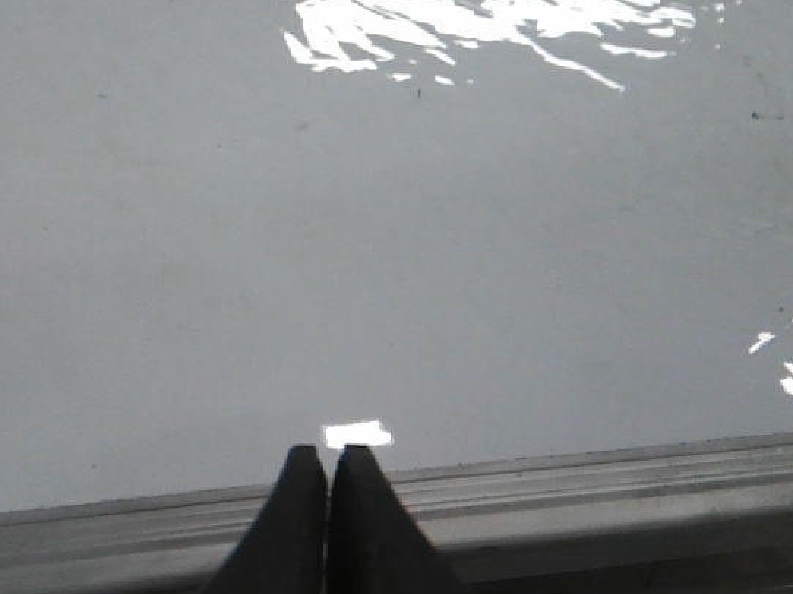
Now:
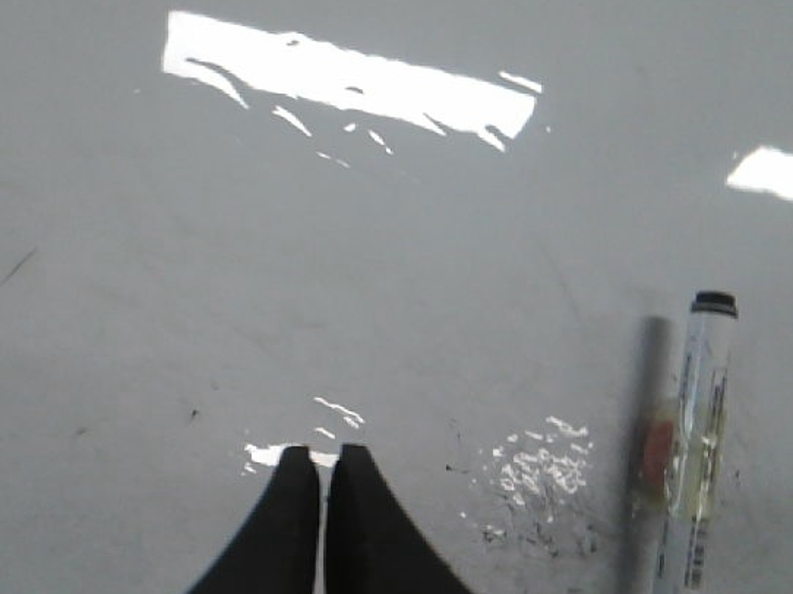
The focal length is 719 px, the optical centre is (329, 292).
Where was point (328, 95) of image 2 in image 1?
out of view
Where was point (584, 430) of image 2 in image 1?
out of view
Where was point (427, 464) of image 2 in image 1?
[722, 116]
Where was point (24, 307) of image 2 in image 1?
[202, 18]
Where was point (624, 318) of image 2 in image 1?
out of view
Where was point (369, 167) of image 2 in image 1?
out of view
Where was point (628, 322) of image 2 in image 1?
out of view
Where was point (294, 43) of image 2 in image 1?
out of view
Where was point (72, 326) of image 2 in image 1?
[257, 29]
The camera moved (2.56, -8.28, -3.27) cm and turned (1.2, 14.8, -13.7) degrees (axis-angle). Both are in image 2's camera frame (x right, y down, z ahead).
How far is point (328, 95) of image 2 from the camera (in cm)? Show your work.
Match in image 1: out of view, so can't triangulate
Estimated depth ≈ 24.6 cm
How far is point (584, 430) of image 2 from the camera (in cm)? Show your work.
Match in image 1: out of view, so can't triangulate
Estimated depth ≈ 27.5 cm
